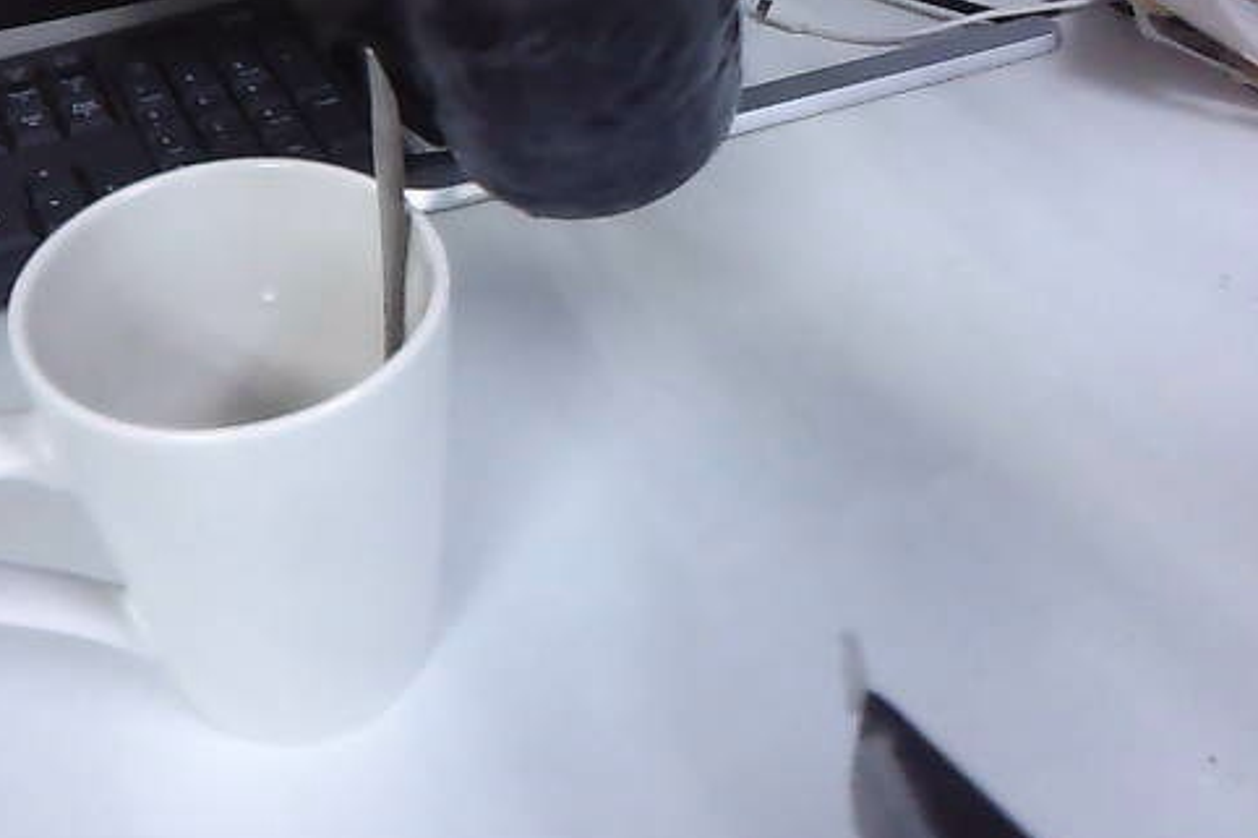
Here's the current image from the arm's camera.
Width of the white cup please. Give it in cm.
9.8 centimeters
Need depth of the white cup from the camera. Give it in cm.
20.6 centimeters
